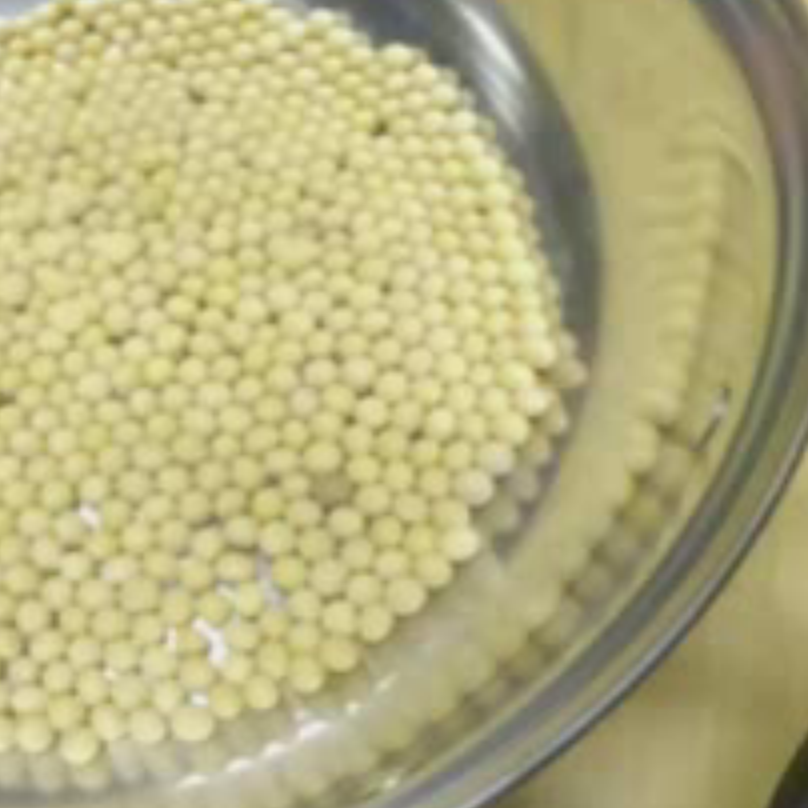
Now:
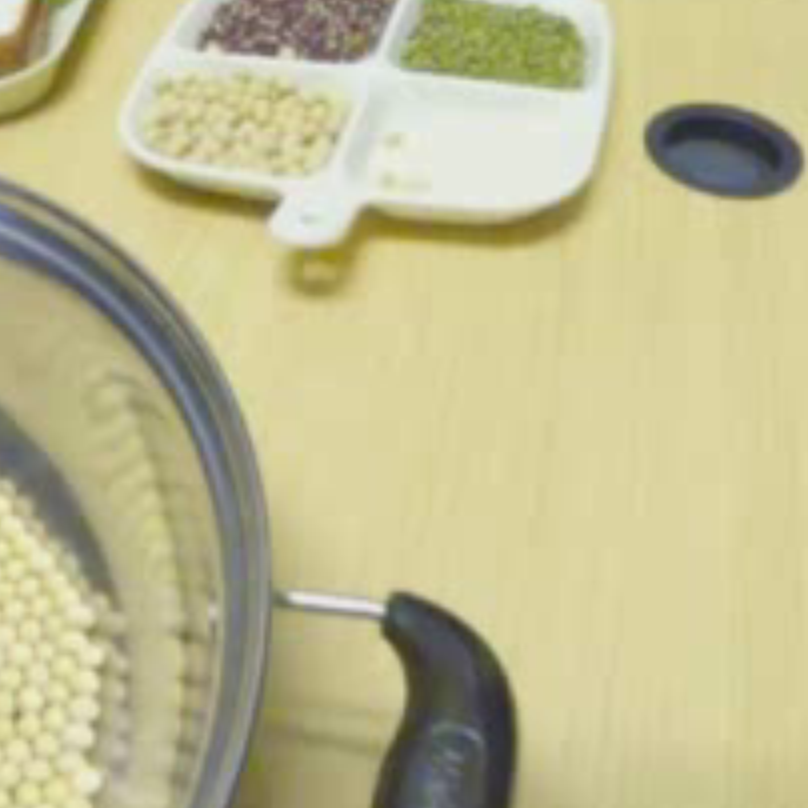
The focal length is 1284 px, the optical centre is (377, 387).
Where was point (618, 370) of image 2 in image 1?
out of view
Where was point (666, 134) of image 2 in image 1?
out of view
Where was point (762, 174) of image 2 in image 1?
out of view
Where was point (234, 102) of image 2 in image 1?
out of view
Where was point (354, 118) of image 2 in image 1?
out of view
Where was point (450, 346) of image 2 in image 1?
out of view
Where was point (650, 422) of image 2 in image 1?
out of view
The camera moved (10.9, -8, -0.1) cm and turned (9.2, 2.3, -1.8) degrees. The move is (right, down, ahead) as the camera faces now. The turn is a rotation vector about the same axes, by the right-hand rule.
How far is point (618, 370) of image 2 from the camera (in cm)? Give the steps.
In image 1: out of view, so can't triangulate
Depth by eye ≈ 35.6 cm
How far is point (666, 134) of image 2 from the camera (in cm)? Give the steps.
In image 1: out of view, so can't triangulate
Depth by eye ≈ 43.8 cm
